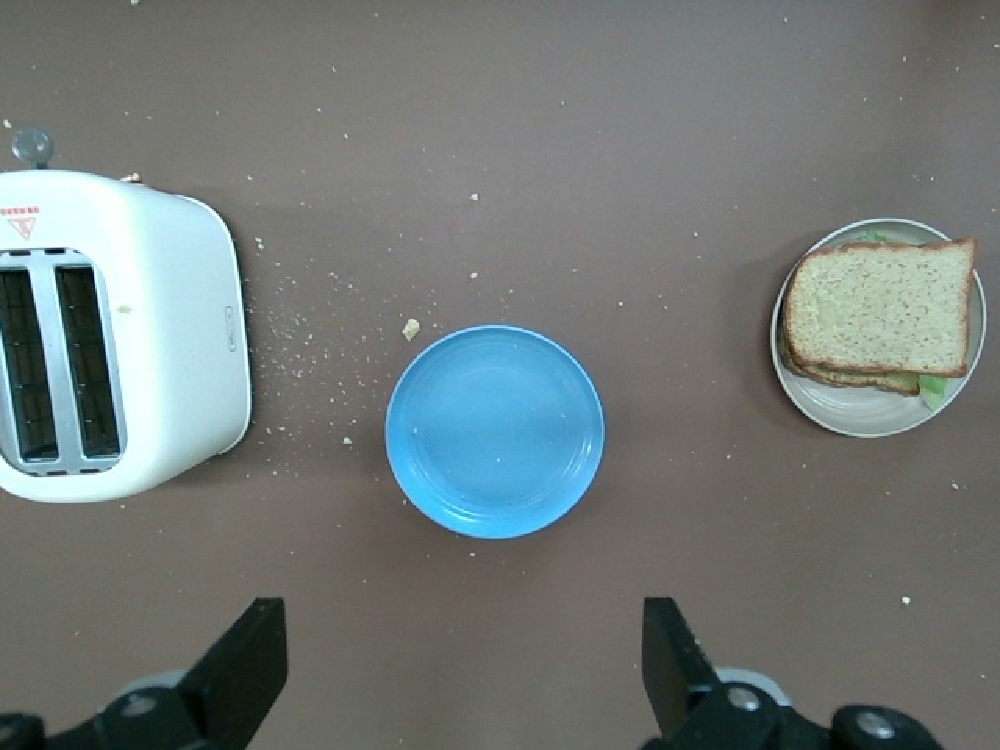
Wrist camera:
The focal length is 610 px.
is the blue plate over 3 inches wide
yes
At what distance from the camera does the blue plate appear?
It's about 22.2 inches away.
